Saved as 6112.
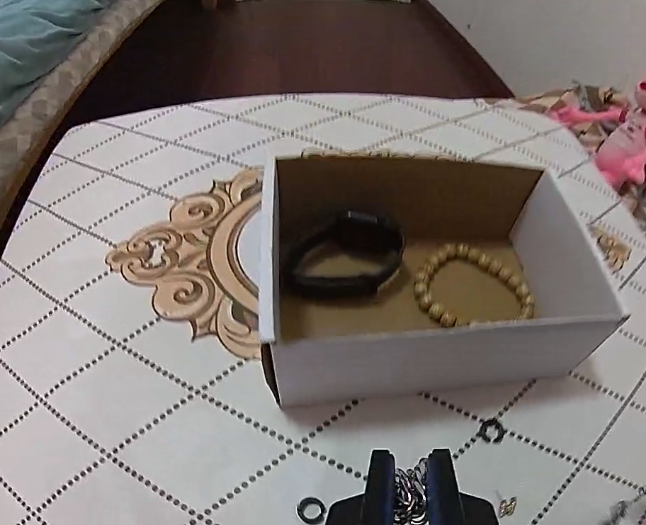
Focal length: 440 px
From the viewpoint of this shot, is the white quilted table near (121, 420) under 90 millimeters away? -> No
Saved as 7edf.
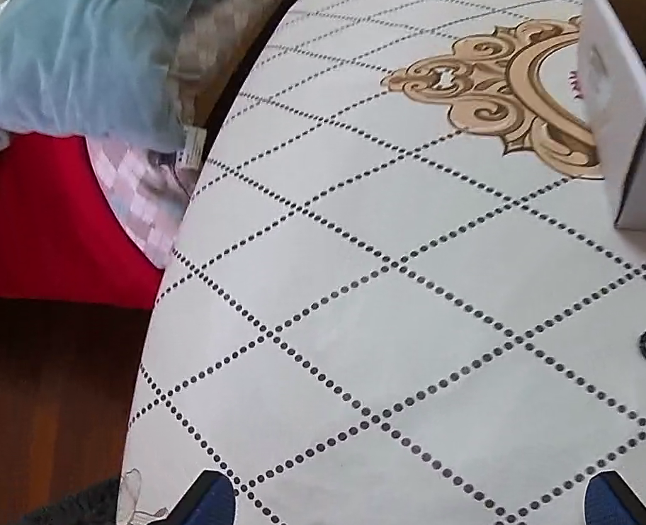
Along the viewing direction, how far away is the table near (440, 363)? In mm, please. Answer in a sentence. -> I'd say 159 millimeters.
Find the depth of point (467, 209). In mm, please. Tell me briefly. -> Looks like 192 millimeters.
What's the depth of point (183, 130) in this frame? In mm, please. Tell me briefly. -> About 395 millimeters.
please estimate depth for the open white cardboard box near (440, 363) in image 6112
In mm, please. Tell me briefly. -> 199 millimeters, roughly.
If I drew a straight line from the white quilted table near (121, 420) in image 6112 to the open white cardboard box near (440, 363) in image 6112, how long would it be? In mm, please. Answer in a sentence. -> That's roughly 176 millimeters.
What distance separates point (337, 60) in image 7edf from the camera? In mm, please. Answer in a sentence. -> It's about 296 millimeters away.
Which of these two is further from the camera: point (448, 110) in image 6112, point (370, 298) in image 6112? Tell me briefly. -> Probably point (448, 110) in image 6112.
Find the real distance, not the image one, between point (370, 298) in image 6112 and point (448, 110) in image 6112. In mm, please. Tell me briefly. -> ~266 millimeters
